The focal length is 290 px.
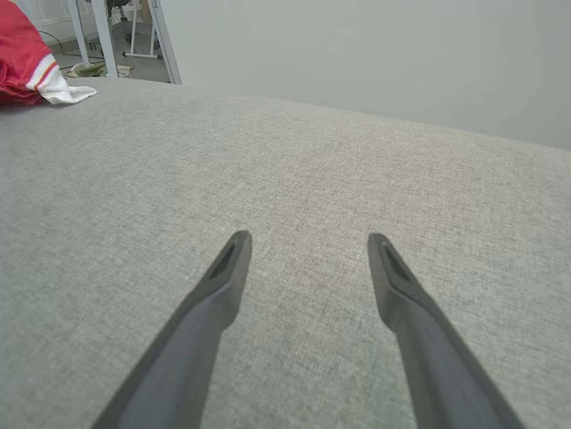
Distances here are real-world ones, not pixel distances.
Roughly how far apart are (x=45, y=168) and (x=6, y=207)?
0.05 metres

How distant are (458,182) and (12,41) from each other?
48.9 cm

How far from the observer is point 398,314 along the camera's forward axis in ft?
0.25

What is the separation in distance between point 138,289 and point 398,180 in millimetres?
158

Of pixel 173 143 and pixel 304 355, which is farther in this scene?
pixel 173 143

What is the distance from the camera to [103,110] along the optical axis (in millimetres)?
315

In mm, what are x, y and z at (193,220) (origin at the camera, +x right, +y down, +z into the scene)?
(-51, 3, 166)

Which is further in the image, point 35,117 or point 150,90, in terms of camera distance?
point 150,90

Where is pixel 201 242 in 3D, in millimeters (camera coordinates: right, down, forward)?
(-43, 14, 153)

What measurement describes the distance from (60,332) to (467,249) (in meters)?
0.19

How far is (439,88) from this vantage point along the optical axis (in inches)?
16.96

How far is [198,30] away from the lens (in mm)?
630

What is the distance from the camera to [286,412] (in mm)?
94

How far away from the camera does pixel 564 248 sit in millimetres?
136

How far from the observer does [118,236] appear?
160mm

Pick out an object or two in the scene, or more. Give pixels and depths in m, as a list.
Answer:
- pale wall (424, 59): 0.419 m

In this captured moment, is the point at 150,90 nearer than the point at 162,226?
No

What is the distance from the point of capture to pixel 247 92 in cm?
65.2
